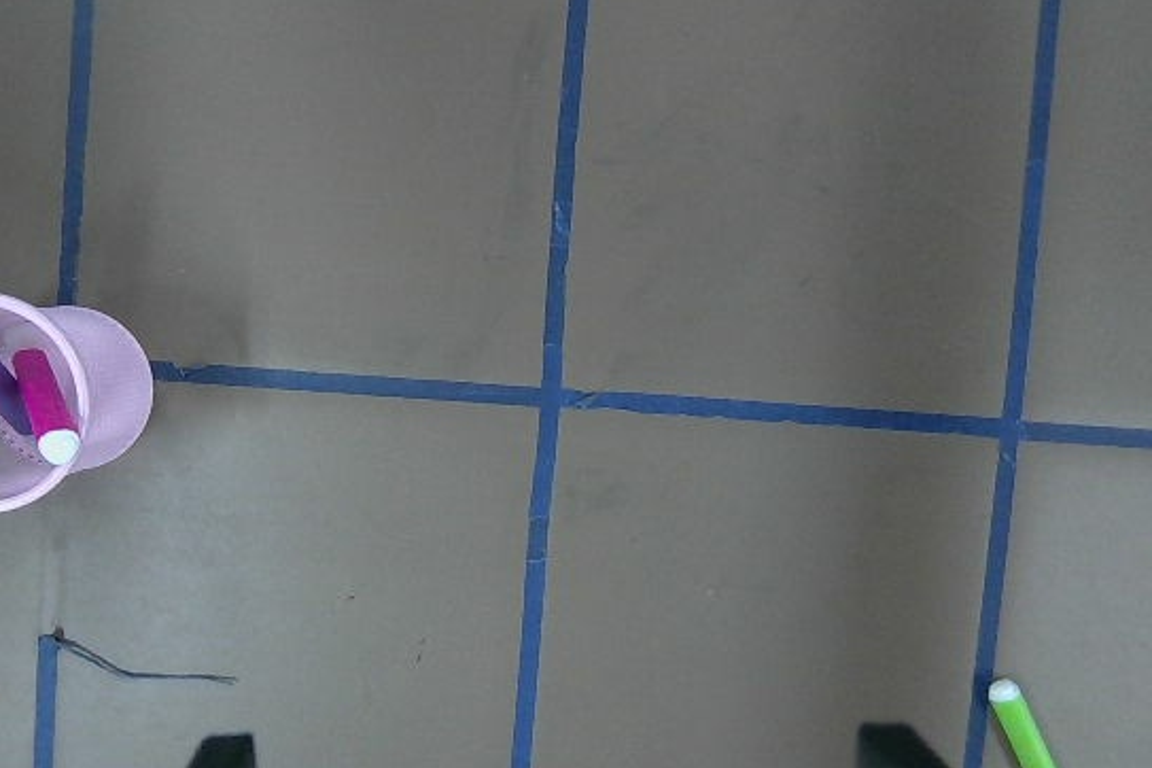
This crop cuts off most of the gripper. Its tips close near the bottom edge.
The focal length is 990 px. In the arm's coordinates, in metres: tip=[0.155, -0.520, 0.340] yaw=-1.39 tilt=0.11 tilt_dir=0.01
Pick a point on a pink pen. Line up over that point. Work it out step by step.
Pink pen: pixel (51, 419)
Going straight down, the gripper lands at: (491, 510)
Gap right in the picture: about -0.178 m
Gap up in the picture: about 0.053 m
Picture right, in the arm's axes = (cos(yaw), sin(yaw)) = (cos(-1.39), sin(-1.39)) = (0.180, -0.984)
Picture up, in the arm's axes = (-sin(yaw), cos(yaw)) = (0.984, 0.180)
Move = gap right * picture right + gap up * picture up = -0.178 * (0.180, -0.984) + 0.053 * (0.984, 0.180) = (0.020, 0.185) m
Target = tip + move = (0.155, -0.520) + (0.020, 0.185) = (0.175, -0.335) m
Length of the move = sqrt(0.020^2 + 0.185^2) = 0.186 m
Lined up to begin with (within 0.02 m)? 0.186 >= 0.02, so no
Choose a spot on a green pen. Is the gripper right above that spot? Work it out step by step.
Green pen: pixel (1008, 703)
Going straight down, the gripper lands at: (491, 510)
Gap right in the picture: about 0.263 m
Gap up in the picture: about -0.106 m
Picture right, in the arm's axes = (cos(yaw), sin(yaw)) = (cos(-1.39), sin(-1.39)) = (0.180, -0.984)
Picture up, in the arm's axes = (-sin(yaw), cos(yaw)) = (0.984, 0.180)
Move = gap right * picture right + gap up * picture up = 0.263 * (0.180, -0.984) + (-0.106) * (0.984, 0.180) = (-0.057, -0.278) m
Target = tip + move = (0.155, -0.520) + (-0.057, -0.278) = (0.098, -0.798) m
Length of the move = sqrt((-0.057)^2 + (-0.278)^2) = 0.284 m
Lined up (within 0.02 m)? 0.284 >= 0.02, so no
